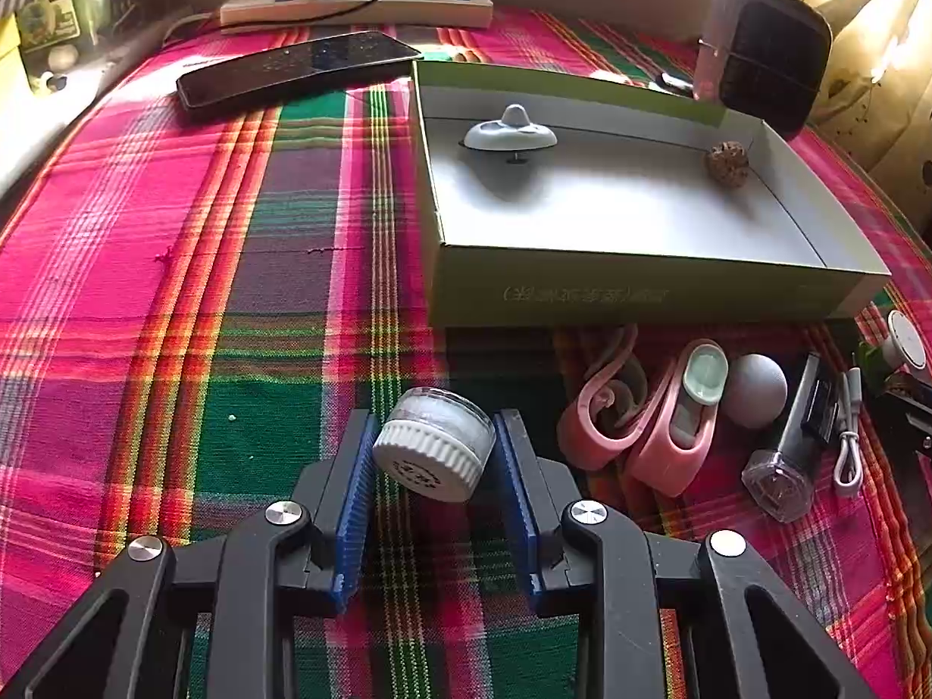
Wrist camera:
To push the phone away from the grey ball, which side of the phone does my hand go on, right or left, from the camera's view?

right

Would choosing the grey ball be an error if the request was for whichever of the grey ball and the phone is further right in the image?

no

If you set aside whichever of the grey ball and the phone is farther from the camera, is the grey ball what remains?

yes

